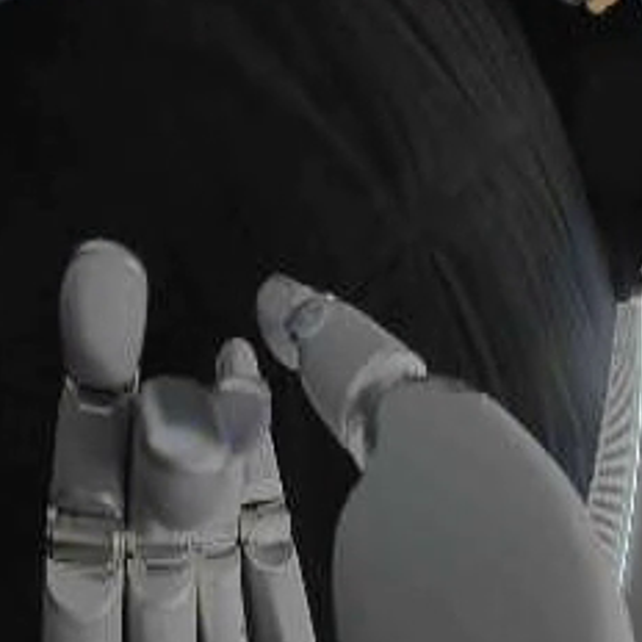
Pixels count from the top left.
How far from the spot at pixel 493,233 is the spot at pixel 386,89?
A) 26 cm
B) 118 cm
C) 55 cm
C

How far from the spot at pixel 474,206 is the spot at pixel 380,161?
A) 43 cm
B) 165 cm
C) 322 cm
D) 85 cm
A

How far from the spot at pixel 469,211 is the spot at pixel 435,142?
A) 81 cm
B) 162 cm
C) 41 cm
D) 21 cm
D

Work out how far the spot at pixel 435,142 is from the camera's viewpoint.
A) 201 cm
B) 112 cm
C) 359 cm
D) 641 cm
B

